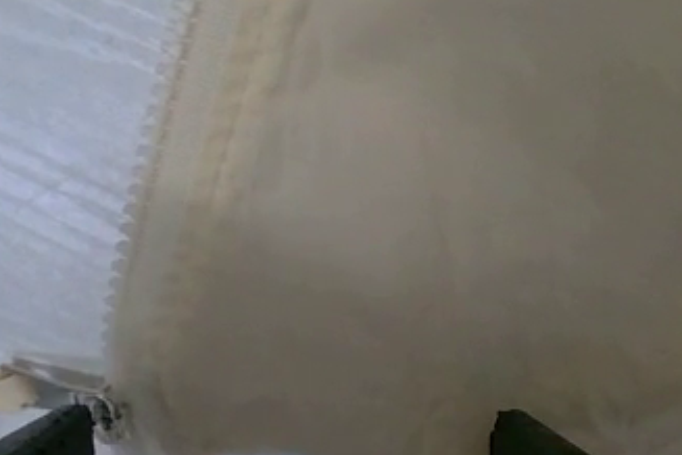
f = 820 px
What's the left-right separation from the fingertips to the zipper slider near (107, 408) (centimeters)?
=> About 4 cm to the left.
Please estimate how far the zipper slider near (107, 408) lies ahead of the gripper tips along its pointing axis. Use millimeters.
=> 12 mm ahead.
